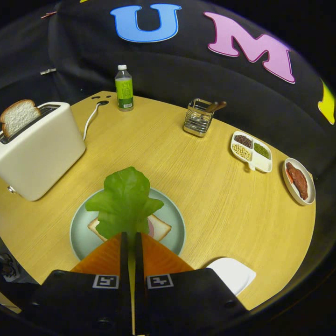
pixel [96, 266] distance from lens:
7.2cm
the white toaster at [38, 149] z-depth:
20.3cm
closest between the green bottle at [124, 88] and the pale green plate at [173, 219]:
the pale green plate
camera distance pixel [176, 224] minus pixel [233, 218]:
-4.4cm
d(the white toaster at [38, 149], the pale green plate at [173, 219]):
29.1cm
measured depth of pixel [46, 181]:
25.1cm
